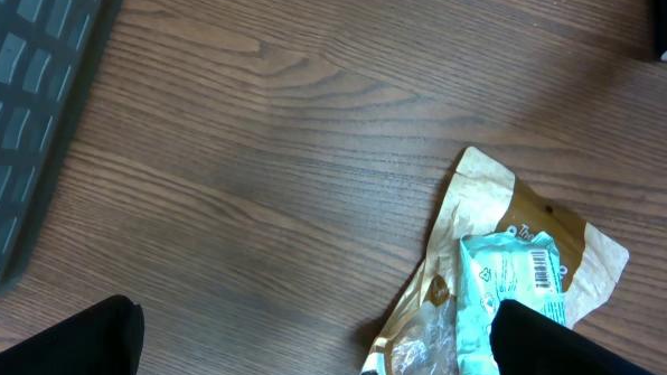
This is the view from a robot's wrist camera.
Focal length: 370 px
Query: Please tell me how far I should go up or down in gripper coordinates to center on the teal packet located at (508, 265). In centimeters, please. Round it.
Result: Shift 8 cm down.
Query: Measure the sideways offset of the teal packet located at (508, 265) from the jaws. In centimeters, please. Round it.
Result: Just about 13 cm to the right.
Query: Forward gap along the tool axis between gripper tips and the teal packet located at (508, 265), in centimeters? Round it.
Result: About 12 cm.
